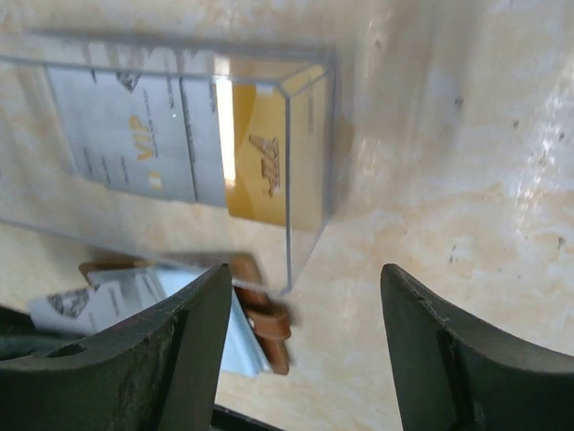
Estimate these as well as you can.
Please report the distance between the lens and the point at (518, 72).
0.158 metres.
Of the point at (565, 94) and the point at (463, 135), which lies nearer to the camera?
The point at (565, 94).
Give me the range from the camera to the point at (288, 258).
0.254 metres.
How far is the point at (220, 309) from me, looking through this camera?
0.131 metres.
0.1 metres — is the point at (219, 93) closer than that to the camera? Write 1 for yes and 0 for no.
0
Estimate the camera's range to the point at (378, 149).
0.198 metres.
